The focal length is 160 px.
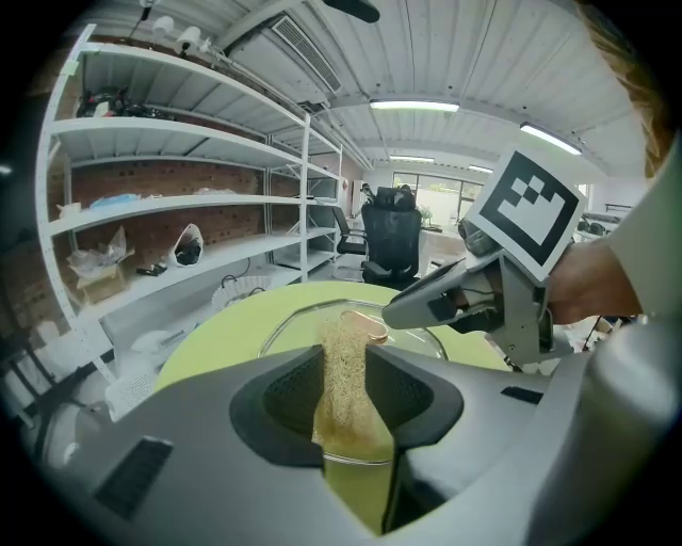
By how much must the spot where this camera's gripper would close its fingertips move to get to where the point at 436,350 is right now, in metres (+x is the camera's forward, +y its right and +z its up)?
(0.139, 0.161, -0.093)

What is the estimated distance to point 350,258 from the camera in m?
3.21

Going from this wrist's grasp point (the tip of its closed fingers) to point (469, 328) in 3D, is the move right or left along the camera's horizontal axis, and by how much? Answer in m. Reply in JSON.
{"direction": "right", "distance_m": 0.134}

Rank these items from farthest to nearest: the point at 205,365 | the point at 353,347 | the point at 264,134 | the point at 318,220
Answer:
1. the point at 318,220
2. the point at 264,134
3. the point at 205,365
4. the point at 353,347

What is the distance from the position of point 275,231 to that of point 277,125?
4.345ft

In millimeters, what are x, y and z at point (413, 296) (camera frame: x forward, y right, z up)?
(133, 63, -24)

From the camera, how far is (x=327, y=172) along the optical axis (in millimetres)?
2051

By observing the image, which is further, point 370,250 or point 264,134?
point 264,134

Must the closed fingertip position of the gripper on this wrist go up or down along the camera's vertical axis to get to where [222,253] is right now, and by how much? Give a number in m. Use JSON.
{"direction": "up", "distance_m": 0.180}

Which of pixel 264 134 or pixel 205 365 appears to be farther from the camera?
pixel 264 134

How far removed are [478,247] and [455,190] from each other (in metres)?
6.79

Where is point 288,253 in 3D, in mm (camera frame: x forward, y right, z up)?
(2558, -883, 263)

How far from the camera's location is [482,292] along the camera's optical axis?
0.318 feet

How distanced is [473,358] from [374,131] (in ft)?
15.11

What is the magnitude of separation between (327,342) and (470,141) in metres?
4.89

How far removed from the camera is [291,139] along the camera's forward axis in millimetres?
1764

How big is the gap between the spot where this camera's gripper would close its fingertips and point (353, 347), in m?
0.007

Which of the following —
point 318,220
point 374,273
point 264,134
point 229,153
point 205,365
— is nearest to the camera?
point 205,365

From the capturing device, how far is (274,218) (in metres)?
2.17

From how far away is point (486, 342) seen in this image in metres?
0.26

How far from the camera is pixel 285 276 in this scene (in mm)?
1821

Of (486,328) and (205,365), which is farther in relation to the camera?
(205,365)

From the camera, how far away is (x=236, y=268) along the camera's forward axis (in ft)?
5.54

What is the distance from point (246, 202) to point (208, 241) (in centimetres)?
74.9

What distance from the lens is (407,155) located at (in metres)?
3.92

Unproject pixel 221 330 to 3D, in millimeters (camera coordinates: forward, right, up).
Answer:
(263, -238, -120)

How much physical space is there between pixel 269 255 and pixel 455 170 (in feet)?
21.14
